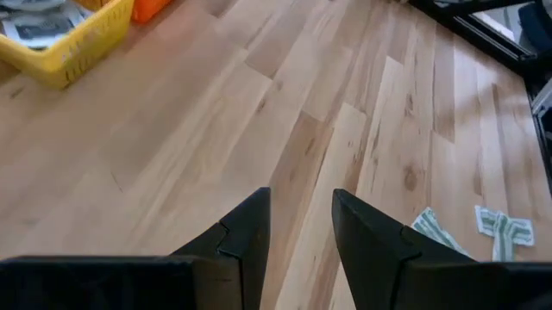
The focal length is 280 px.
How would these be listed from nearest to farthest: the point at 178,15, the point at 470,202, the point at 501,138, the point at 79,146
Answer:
the point at 79,146
the point at 178,15
the point at 470,202
the point at 501,138

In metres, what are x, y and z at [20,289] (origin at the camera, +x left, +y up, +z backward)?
(0.032, -0.016, -0.034)

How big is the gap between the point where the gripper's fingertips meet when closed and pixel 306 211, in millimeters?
156

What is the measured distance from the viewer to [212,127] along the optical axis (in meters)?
0.27

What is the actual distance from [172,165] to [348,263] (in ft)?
0.61

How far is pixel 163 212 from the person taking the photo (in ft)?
0.71

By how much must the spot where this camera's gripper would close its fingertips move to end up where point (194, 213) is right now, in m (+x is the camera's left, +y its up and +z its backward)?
(0.077, -0.025, -0.115)

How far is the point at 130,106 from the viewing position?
24.5 centimetres

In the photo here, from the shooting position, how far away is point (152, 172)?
0.23 m

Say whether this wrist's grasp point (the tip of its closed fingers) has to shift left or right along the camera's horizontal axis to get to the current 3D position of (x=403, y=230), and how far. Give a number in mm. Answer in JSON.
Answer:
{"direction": "right", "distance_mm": 22}

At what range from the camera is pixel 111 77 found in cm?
25.1

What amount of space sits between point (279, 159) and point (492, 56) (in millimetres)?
577

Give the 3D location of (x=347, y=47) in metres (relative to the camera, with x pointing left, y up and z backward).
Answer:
(-0.100, 0.160, -0.404)

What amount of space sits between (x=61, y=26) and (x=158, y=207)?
0.518 feet

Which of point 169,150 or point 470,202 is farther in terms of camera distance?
point 470,202

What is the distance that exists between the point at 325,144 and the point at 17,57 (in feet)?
0.87

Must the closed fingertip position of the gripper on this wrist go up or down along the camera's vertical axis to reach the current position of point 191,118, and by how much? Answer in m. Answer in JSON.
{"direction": "up", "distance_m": 0.056}

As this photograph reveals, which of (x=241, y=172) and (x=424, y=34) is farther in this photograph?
(x=424, y=34)

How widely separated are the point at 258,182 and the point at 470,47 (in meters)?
0.56

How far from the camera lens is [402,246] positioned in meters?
0.06

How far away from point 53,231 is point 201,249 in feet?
0.61

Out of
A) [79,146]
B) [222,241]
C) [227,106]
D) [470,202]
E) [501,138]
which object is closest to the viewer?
[222,241]

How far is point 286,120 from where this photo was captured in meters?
0.30

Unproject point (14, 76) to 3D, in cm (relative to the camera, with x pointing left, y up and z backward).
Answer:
(21.0, 6.5, -22.1)

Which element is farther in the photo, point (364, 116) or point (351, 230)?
point (364, 116)

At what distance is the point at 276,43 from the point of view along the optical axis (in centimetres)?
35.2

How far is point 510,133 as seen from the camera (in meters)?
0.46
